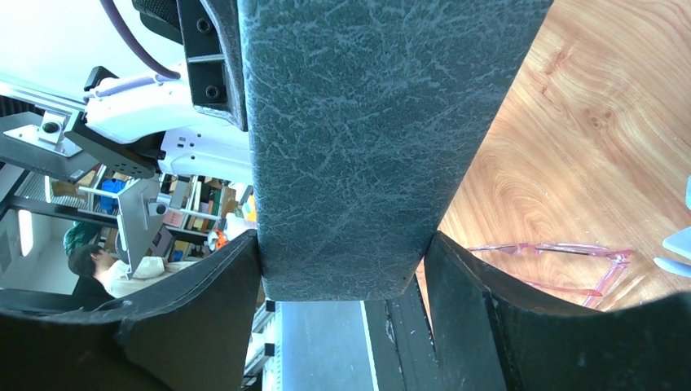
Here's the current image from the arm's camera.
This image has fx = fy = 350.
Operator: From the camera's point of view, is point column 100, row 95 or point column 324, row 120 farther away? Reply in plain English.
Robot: Seen from the camera, of point column 324, row 120 and point column 100, row 95 the further one is point column 100, row 95.
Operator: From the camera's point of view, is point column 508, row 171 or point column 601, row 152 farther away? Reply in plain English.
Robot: Seen from the camera, of point column 601, row 152 and point column 508, row 171 the further one is point column 508, row 171.
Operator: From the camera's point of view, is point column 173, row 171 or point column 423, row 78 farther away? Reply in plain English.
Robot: Seen from the camera, of point column 423, row 78 and point column 173, row 171 the further one is point column 173, row 171.
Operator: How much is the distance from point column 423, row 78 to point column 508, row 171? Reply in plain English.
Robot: The distance from point column 423, row 78 to point column 508, row 171 is 34.8 cm.
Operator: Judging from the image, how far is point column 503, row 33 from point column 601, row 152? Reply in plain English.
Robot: Taking depth into account, point column 503, row 33 and point column 601, row 152 are 30.3 cm apart.
